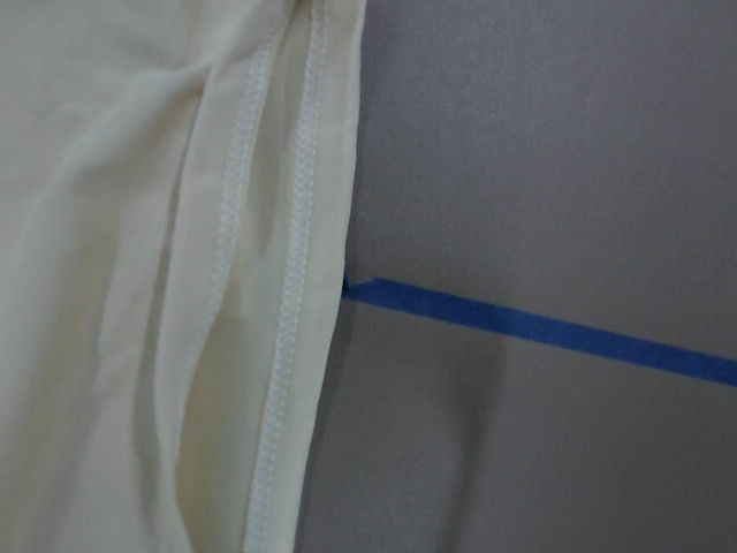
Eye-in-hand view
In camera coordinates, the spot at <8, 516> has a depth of 16 cm.
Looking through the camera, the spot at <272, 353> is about 18 cm away.
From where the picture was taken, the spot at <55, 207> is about 16 cm away.
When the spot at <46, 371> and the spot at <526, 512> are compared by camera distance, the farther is the spot at <526, 512>.
